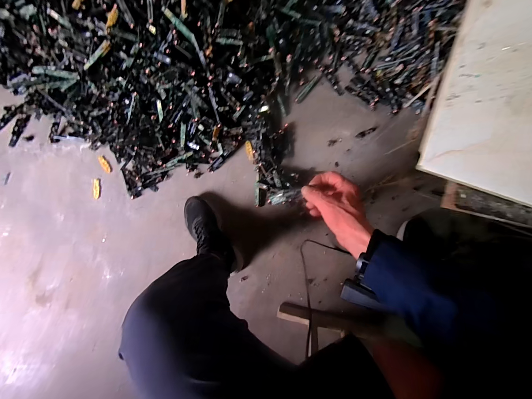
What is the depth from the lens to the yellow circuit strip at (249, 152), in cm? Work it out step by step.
Edges: (248, 140), (252, 162)
True size across the view: about 7.0 cm
Size in the image = sqrt((252 - 248)^2 + (162 - 140)^2) = 22 px
Focal length: about 230 px
Distance = focal length * true size / size in the image = 230 * 7.0 / 22 = 73.2 cm
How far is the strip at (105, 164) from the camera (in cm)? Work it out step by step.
Edges: (100, 155), (110, 172)
True size across the view: about 6.3 cm
Size in the image = sqrt((110 - 100)^2 + (172 - 155)^2) = 20 px
Distance = focal length * true size / size in the image = 230 * 6.3 / 20 = 72.5 cm
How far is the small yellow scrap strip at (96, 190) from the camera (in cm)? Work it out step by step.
Edges: (97, 178), (96, 199)
True size across the view: about 6.6 cm
Size in the image = sqrt((97 - 96)^2 + (199 - 178)^2) = 21 px
Distance = focal length * true size / size in the image = 230 * 6.6 / 21 = 72.3 cm
